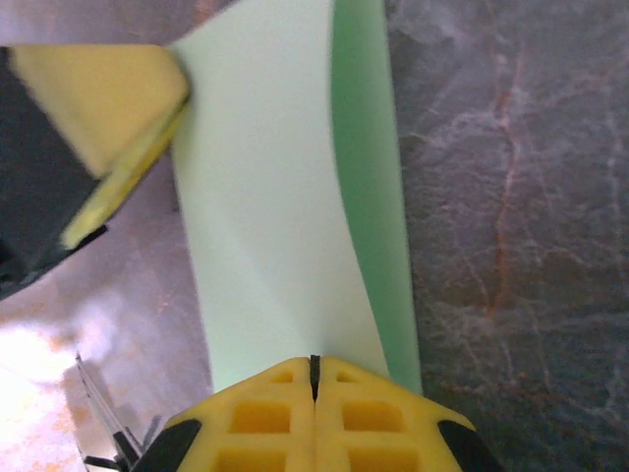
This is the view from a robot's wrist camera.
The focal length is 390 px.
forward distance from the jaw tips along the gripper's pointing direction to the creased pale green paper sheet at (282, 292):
2 centimetres
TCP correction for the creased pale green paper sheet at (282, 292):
1 centimetre left; 1 centimetre up
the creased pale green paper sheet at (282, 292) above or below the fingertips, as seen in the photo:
above
